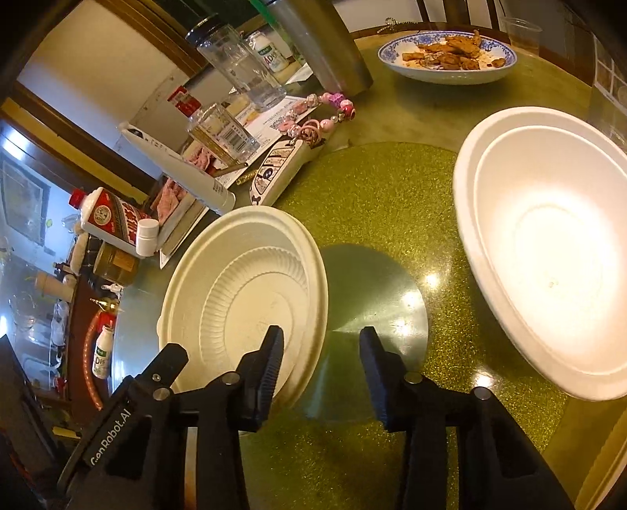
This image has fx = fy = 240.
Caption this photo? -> A black gripper closes in on a pale bowl on a cluttered, glittery table.
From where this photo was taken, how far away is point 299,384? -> About 9.3cm.
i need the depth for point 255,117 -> About 33.6cm.
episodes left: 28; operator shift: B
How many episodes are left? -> There are 28 episodes left.
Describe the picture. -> A black gripper reaches toward a pale ribbed bowl on a glittery green-gold table, with a large white dish, a plate of food, and various bottles around it.
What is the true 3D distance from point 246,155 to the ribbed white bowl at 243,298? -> About 18.8cm.
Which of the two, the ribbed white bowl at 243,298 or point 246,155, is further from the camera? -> Point 246,155.
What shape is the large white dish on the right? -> It is oval.
